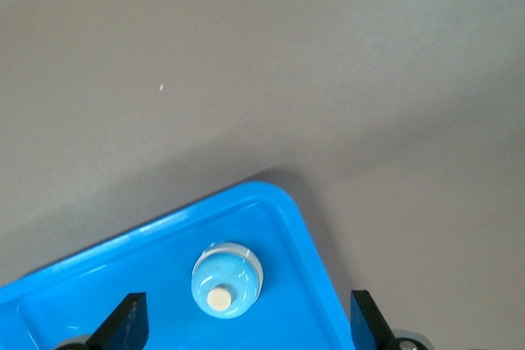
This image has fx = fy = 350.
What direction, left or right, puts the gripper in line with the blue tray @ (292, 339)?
Right, I think.
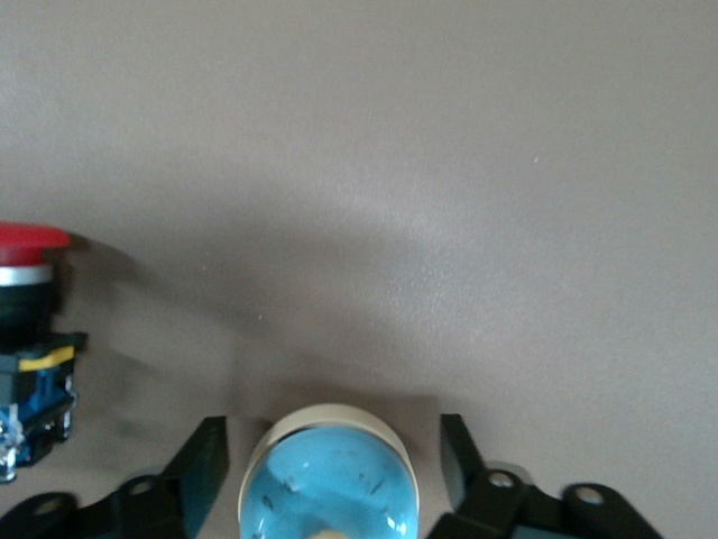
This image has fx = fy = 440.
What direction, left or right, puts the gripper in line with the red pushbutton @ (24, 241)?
Left, I think.
